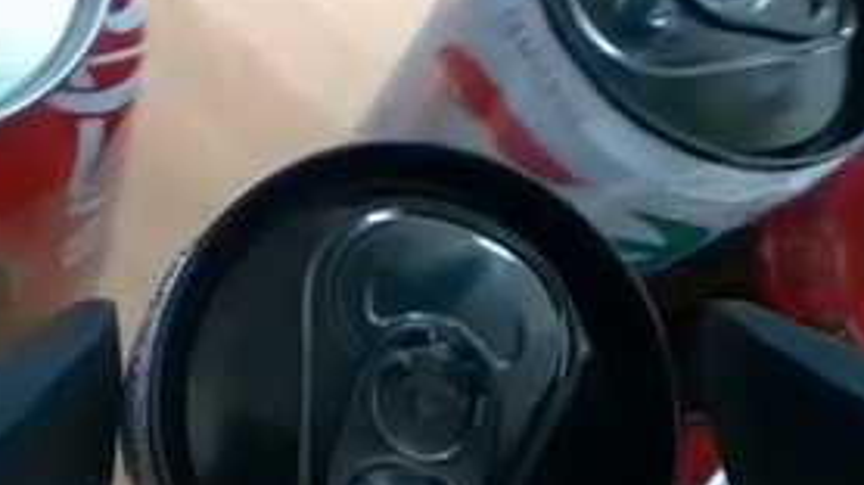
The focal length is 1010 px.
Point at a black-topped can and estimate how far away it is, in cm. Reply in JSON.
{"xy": [399, 433], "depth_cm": 9.9}
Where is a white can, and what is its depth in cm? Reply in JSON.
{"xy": [654, 51], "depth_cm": 12.4}
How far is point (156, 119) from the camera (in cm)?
27.1
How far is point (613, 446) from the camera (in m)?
0.104
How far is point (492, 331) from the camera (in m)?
0.106
